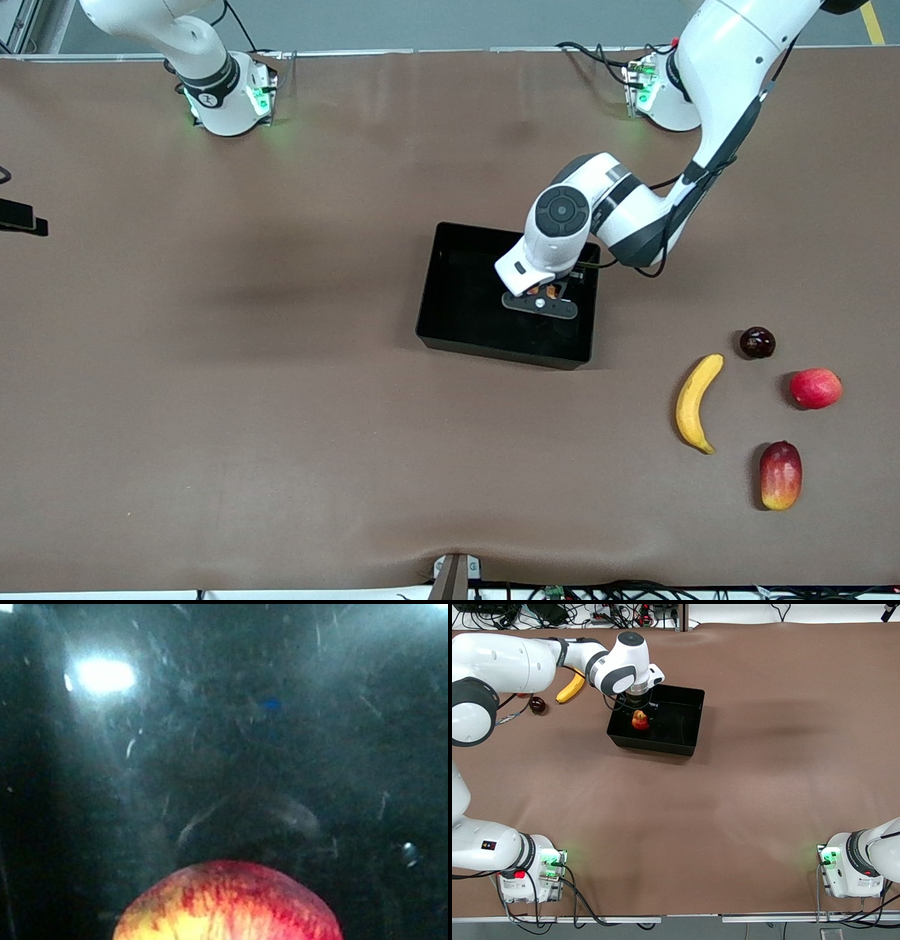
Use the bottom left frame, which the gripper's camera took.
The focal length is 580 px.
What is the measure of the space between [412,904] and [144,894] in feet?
0.34

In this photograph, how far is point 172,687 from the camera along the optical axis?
201 mm

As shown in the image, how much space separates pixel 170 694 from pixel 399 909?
4.34 inches

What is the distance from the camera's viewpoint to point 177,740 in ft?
0.67

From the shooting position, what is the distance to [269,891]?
14.2cm

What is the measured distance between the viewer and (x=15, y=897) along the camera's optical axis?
0.715 ft

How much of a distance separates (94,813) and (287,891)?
9.2 centimetres

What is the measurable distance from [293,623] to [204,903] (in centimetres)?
10.1

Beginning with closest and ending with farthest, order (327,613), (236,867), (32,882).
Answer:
(236,867)
(327,613)
(32,882)

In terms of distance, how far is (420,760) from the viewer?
19.3cm

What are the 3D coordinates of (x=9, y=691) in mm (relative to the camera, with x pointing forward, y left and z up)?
(207, 73, 27)

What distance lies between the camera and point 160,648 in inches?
7.86

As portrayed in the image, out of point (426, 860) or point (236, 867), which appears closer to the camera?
point (236, 867)

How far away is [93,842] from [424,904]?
0.400 ft

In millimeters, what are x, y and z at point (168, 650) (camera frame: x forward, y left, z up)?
(200, 18, 39)

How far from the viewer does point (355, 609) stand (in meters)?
0.19

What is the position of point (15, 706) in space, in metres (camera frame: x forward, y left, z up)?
(0.208, 0.071, 0.022)

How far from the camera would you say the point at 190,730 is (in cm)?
20.3

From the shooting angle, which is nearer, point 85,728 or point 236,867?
point 236,867

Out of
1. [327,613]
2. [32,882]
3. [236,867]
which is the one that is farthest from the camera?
[32,882]

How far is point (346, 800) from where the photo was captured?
0.20 m

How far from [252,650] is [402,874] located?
93mm

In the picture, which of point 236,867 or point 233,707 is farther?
point 233,707
